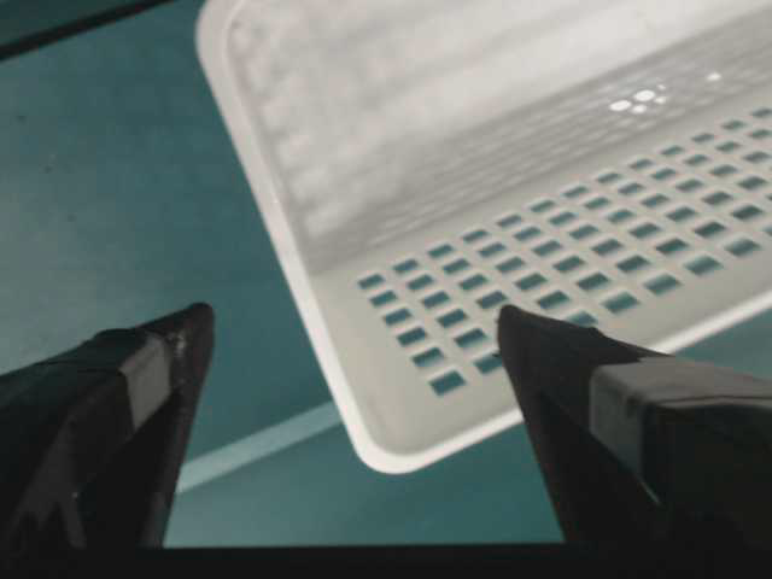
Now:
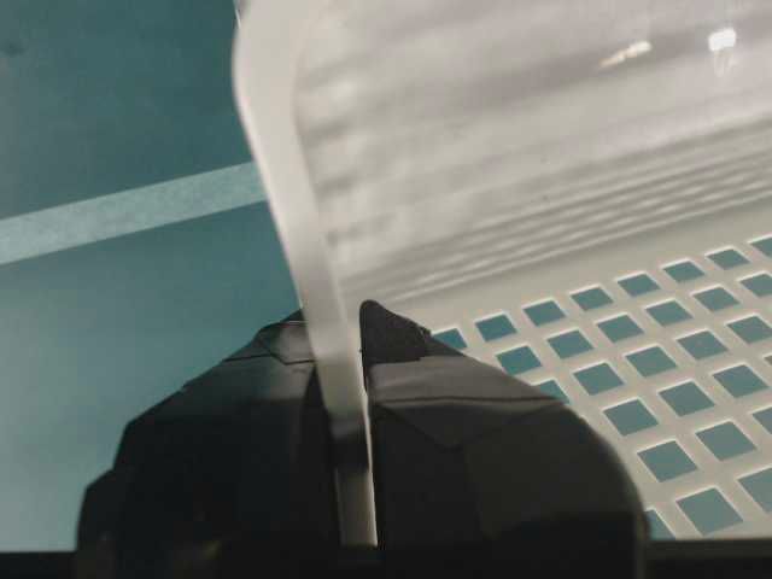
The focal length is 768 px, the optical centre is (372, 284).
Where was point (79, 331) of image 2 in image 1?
[270, 506]
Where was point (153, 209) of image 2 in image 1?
[311, 429]
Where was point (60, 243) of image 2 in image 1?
[260, 456]
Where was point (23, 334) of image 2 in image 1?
[239, 512]
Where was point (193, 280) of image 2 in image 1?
[336, 467]
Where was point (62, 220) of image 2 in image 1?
[260, 443]
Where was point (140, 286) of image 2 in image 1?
[305, 475]
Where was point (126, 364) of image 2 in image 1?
[298, 524]
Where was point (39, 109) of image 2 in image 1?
[248, 385]
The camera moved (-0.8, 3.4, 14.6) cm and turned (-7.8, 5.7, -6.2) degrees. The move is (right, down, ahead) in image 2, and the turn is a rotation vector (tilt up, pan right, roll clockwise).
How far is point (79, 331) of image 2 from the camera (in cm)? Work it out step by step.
Same point in image 1: (270, 506)
Lens distortion: small
With the camera's turn undone = (270, 506) rotated by (7.8, -5.7, 6.2) degrees = (177, 383)
Parallax in x = 177 - 79 = 98 px
Pixels from centre = 177 - 372 = -195 px
Depth = (focal length · move right - pixels from centre · move ahead) / parallax = (768 · (-0.8) - (-195) · 14.6) / 98 = (-614.4 - (-2847)) / 98 = 2232.6 / 98 = 22.8 cm
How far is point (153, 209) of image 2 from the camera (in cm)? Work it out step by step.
Same point in image 1: (311, 429)
Lens distortion: small
With the camera's turn undone = (311, 429) rotated by (7.8, -5.7, 6.2) degrees = (225, 313)
Parallax in y = 313 - 209 = 104 px
Pixels from centre = 313 - 284 = 29 px
Depth = (focal length · move down - pixels from centre · move ahead) / parallax = (768 · 3.4 - 29 · 14.6) / 104 = (2611.2 - 423.4) / 104 = 2187.8 / 104 = 21.0 cm
